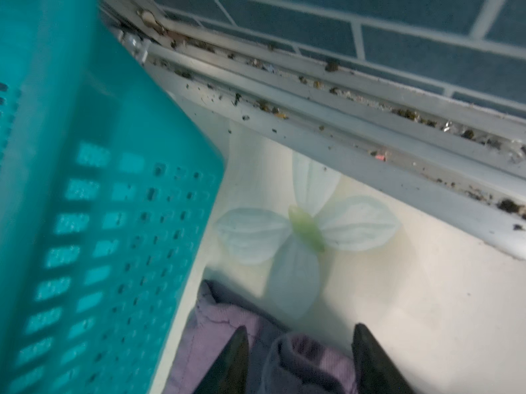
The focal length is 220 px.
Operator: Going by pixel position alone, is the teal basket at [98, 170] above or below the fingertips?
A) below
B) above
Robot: B) above
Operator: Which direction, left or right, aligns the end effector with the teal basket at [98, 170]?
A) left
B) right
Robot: A) left
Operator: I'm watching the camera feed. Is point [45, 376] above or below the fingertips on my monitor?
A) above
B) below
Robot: B) below
